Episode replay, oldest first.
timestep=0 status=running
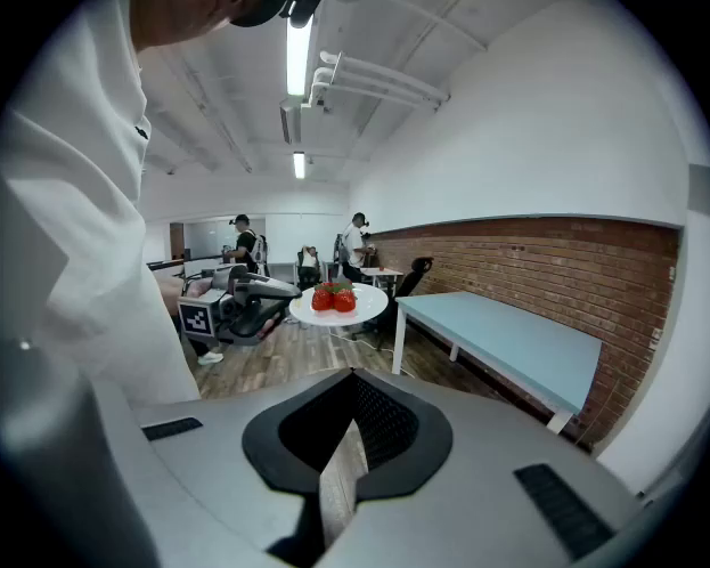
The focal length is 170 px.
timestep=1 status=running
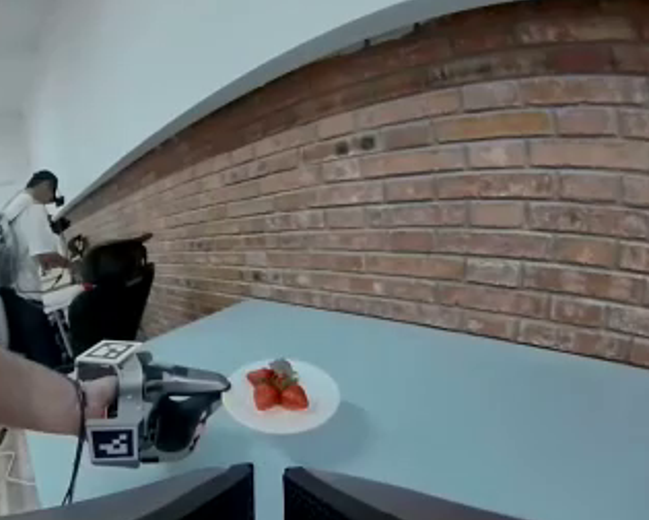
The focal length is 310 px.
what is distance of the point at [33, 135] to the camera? 257 cm
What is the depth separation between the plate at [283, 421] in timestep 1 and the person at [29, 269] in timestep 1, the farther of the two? 101 cm
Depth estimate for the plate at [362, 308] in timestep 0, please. 25 cm
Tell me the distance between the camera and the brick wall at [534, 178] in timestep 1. 56 cm
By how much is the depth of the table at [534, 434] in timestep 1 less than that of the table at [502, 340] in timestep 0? 26 cm
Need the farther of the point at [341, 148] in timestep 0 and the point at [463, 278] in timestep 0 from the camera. the point at [341, 148] in timestep 0
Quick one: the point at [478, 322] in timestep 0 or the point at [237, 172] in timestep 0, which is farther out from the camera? the point at [237, 172] in timestep 0
